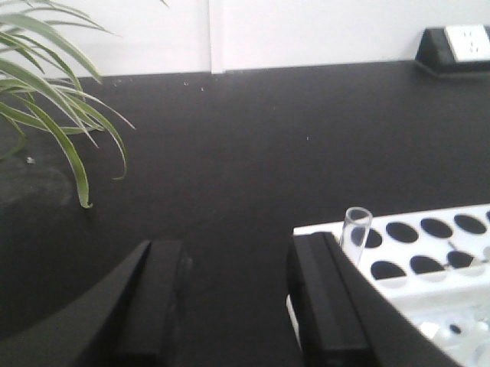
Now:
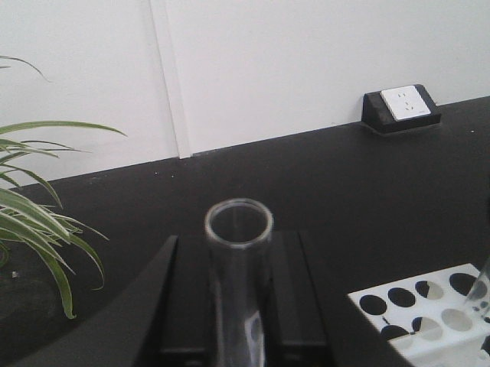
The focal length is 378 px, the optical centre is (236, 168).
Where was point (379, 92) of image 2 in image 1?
[443, 27]
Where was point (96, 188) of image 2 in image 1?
[121, 90]
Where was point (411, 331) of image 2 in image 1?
[480, 259]
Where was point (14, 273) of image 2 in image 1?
[29, 159]
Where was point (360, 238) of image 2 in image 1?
[406, 174]
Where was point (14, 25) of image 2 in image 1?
out of view
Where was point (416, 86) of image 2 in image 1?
[486, 26]
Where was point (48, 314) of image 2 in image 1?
[63, 202]
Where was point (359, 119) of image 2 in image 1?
[413, 56]
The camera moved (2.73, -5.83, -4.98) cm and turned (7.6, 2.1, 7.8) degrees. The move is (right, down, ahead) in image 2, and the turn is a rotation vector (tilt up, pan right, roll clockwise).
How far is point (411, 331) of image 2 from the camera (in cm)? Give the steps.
Match in image 1: (480, 259)
Lens distortion: small
Without the rotation = (480, 259) rotated by (-7.6, -2.1, -7.8) degrees = (483, 277)
Disparity in x = 483 - 411 = 72 px
Pixels from centre = 483 - 236 = 247 px
Depth = (focal length × move right - pixels from centre × move ahead) / disparity = (378 × 2.73 - 247 × (-4.98)) / 72 = (1031.94 - (-1230.06)) / 72 = 2262 / 72 = 31.4 cm
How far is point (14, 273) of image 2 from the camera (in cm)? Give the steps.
Match in image 1: (29, 159)
Lens distortion: small
Without the rotation = (29, 159) rotated by (-7.6, -2.1, -7.8) degrees = (12, 240)
Disparity in y = 240 - 273 = -33 px
Pixels from centre = 240 - 168 = 72 px
Depth = (focal length × move down - pixels from centre × move ahead) / disparity = (378 × (-5.83) - 72 × (-4.98)) / (-33) = (-2203.74 - (-358.56)) / (-33) = -1845.18 / (-33) = 55.9 cm
